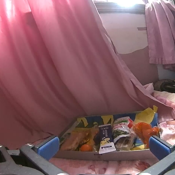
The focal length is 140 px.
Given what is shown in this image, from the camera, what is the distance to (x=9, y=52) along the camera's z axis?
51.5cm

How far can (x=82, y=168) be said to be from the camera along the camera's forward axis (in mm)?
342

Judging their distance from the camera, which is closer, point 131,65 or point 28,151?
point 28,151

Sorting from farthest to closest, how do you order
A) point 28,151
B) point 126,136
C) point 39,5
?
point 39,5 > point 126,136 > point 28,151

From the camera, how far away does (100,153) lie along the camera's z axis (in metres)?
0.336

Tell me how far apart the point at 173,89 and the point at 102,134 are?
434 mm

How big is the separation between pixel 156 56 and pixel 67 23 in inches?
21.63

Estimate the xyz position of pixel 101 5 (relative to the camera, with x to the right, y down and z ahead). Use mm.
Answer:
(64, -467, 688)

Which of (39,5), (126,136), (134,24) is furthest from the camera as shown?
(134,24)

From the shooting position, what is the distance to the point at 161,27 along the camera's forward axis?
2.265 ft

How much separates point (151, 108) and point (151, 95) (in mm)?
62

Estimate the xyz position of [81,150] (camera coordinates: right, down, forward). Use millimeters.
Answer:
(-22, 186, 389)

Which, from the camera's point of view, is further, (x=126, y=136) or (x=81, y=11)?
(x=81, y=11)

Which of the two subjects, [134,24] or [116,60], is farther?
[134,24]

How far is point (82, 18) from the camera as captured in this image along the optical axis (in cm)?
55.8

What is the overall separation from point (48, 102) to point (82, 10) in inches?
16.96

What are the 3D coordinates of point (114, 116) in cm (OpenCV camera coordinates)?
(11.3, 12.3, 57.2)

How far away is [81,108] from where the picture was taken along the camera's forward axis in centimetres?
63.8

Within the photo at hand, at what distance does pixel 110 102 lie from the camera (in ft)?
2.014

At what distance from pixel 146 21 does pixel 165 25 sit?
123mm

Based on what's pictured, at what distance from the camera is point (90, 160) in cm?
36.4

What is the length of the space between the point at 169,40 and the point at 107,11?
388 millimetres

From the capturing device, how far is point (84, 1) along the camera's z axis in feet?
1.726
